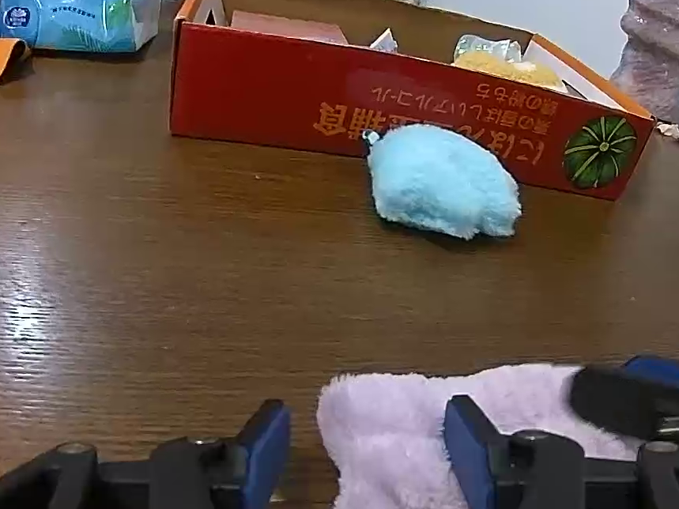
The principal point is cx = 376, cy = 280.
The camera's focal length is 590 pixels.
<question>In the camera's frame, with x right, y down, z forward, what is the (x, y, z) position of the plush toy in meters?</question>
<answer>(0.037, -0.042, 0.292)</answer>
